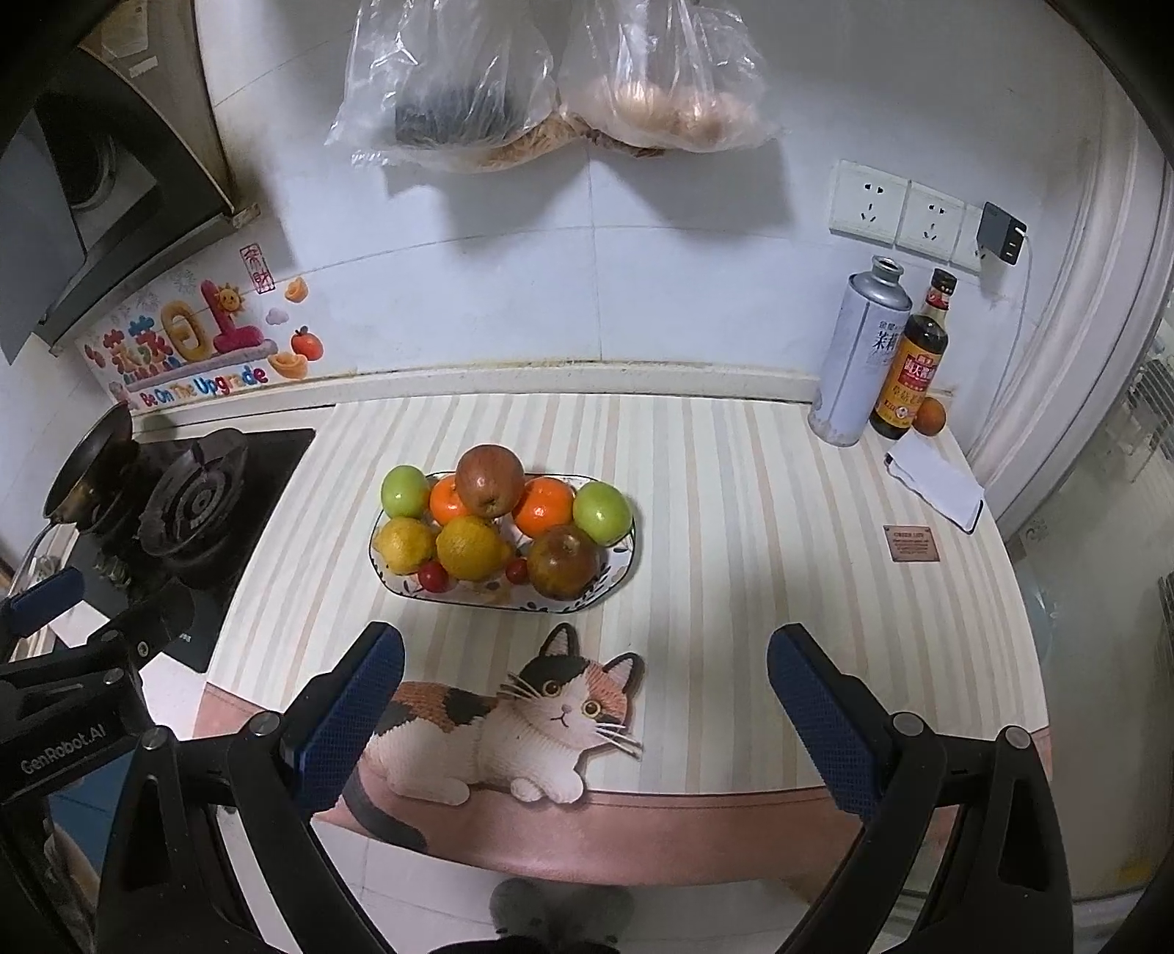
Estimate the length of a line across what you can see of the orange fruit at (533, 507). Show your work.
True size ≈ 6.4 cm
Edge pixels: (512, 517), (573, 491)
Size in pixels = √((573 − 512)² + (517 − 491)²) = 66 px
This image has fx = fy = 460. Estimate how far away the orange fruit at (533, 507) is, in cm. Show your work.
Distance from the camera = focal length × true size ÷ size in pixels = 460 × 6.4 ÷ 66 = 44.6 cm
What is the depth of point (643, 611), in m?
0.417
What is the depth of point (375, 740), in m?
0.347
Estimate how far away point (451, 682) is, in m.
0.383
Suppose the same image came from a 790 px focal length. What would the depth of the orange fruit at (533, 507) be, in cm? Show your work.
Distance from the camera = focal length × true size ÷ size in pixels = 790 × 6.4 ÷ 66 = 76.6 cm
